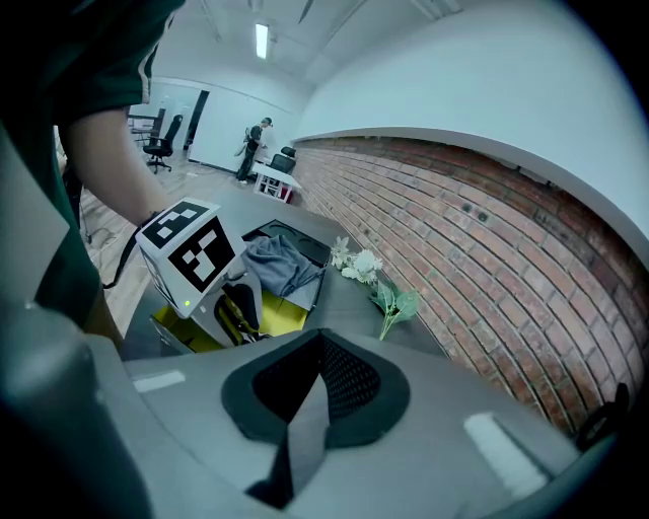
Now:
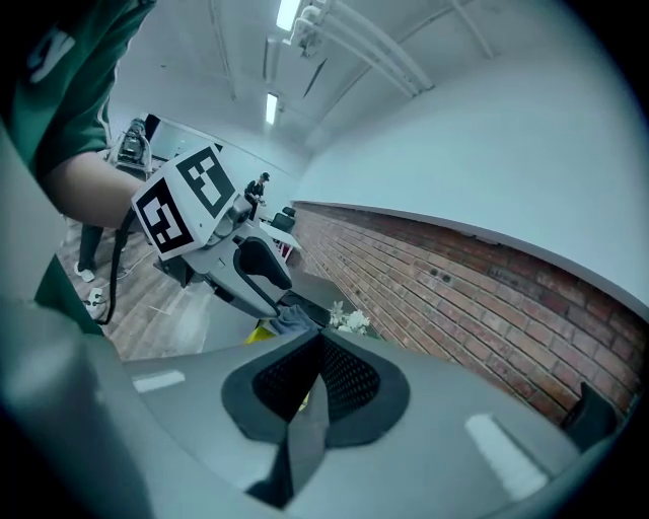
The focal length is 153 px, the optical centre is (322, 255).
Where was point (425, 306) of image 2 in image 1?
[453, 250]
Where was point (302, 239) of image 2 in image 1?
[303, 179]
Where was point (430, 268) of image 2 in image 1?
[461, 202]
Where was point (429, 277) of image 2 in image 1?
[460, 213]
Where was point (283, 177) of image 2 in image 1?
[280, 115]
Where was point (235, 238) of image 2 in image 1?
moved
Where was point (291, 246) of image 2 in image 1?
[291, 186]
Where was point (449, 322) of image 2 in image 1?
[483, 273]
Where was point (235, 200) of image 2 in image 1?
moved
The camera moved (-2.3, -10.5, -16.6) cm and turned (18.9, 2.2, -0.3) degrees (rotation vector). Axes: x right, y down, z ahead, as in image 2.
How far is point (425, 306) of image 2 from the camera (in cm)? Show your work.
Match in image 1: (453, 250)
Lens distortion: too large to triangulate
Depth ~ 64.6 cm
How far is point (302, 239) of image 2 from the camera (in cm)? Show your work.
Match in image 1: (303, 179)
Lens distortion: small
Corrected for the turn = (303, 179) rotated by (-18.9, -2.2, 0.3) degrees = (299, 234)
Disparity in y = 234 - 239 = -5 px, too small to triangulate
Depth ~ 247.4 cm
